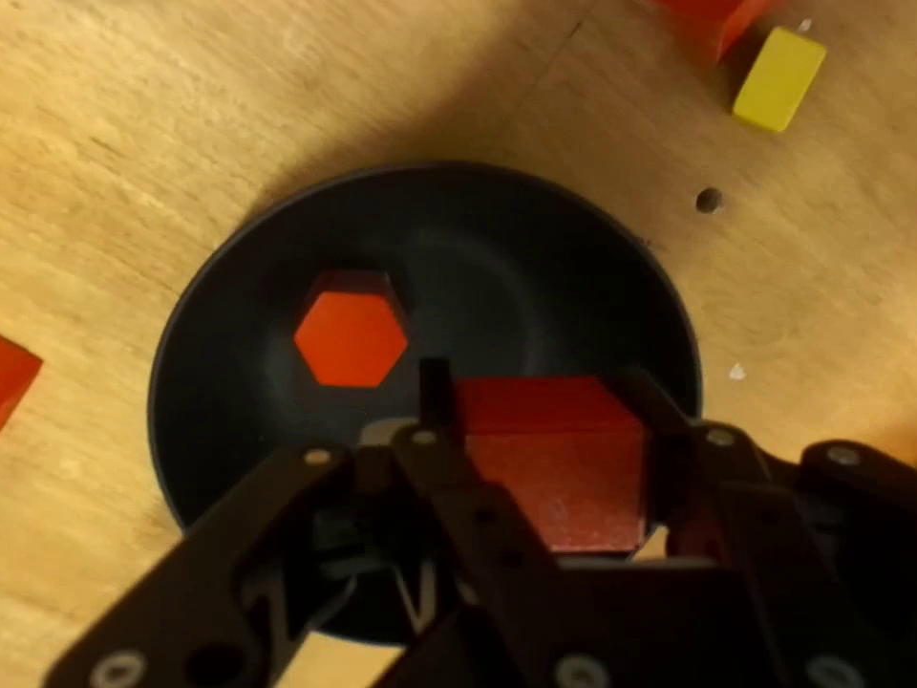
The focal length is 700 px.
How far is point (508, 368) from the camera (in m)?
0.279
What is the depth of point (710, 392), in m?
0.294
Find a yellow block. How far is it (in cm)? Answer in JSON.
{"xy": [774, 89], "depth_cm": 22.9}
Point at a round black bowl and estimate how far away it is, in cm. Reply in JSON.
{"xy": [536, 292], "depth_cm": 26.4}
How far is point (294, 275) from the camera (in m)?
0.247
